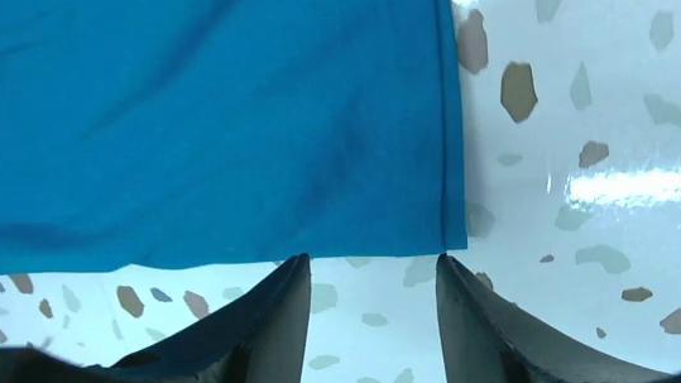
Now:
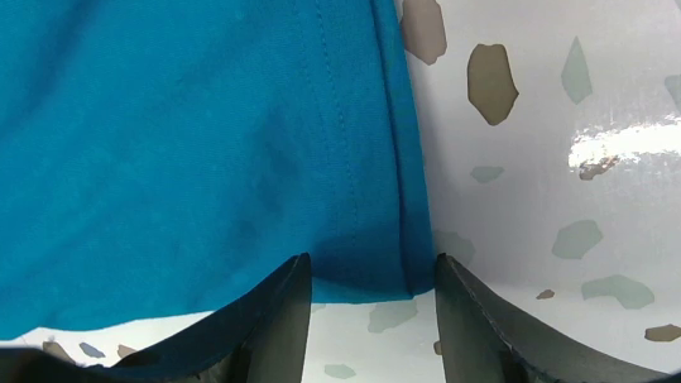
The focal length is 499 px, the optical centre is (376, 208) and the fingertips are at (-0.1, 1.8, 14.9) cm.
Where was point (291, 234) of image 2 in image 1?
[353, 199]
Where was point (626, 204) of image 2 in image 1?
[612, 188]
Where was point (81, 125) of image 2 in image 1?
[197, 101]
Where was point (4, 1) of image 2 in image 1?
[158, 5]
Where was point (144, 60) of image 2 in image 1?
[257, 55]
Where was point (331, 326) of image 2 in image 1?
[373, 277]
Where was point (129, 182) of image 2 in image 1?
[229, 147]
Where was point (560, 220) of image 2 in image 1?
[561, 199]
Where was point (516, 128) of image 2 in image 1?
[534, 126]
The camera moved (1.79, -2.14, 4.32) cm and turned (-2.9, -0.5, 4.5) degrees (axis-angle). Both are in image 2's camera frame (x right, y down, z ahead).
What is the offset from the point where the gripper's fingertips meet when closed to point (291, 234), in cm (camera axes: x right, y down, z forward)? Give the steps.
In image 1: (353, 199)
Lens distortion: small
Corrected for the turn = (353, 199) rotated by (2.9, 0.5, -4.5) degrees = (356, 175)
Parallax in x = 356 − 291 = 65 px
Pixels from centre = 356 − 376 = -20 px
Depth = (focal length × move right − pixels from centre × move ahead) / parallax = (499 × 1.79 − (-20) × 4.32) / 65 = (893.21 − (-86.4)) / 65 = 979.61 / 65 = 15.1 cm
Right of the camera = (x − centre x) × depth / focal length = (291 − 376) × 15.1 / 499 = -2.6 cm
Down from the camera = (y − centre y) × depth / focal length = (234 − 208) × 15.1 / 499 = 0.8 cm
Offset = (right, down, depth) − fingertips = (-2.6, 0.8, 15.1) − (-0.1, 1.8, 14.9) = (-2.5, -1.0, 0.2) cm
If I closed now, would that point be between the fingertips? maybe
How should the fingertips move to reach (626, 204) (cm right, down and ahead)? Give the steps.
In image 1: (612, 188)
Lens distortion: small
Corrected for the turn = (612, 188) rotated by (2.9, 0.5, -4.5) degrees = (615, 144)
Parallax in y = 144 − 204 = -60 px
Pixels from centre = 144 − 208 = -64 px
Depth = (focal length × move down − pixels from centre × move ahead) / parallax = (499 × (-2.14) − (-64) × 4.32) / (-60) = (-1067.86 − (-276.48)) / (-60) = -791.38 / (-60) = 13.2 cm
Right of the camera = (x − centre x) × depth / focal length = (626 − 376) × 13.2 / 499 = 6.6 cm
Down from the camera = (y − centre y) × depth / focal length = (204 − 208) × 13.2 / 499 = -0.1 cm
Offset = (right, down, depth) − fingertips = (6.6, -0.1, 13.2) − (-0.1, 1.8, 14.9) = (6.7, -1.9, -1.7) cm
If I closed now, would that point be between the fingertips? no
